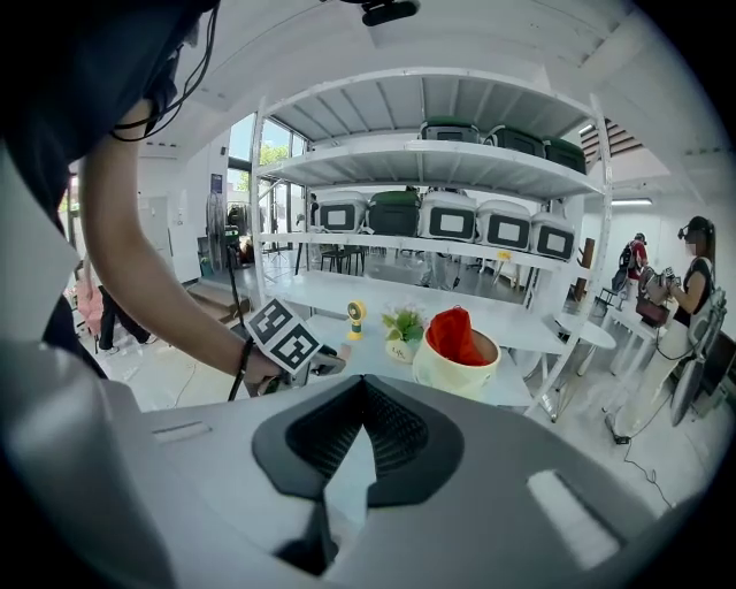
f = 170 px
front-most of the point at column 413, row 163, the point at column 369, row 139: point at column 413, row 163
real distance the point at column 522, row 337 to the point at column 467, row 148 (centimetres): 94
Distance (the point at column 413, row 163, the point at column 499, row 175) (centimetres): 48
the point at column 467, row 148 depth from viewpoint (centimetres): 51
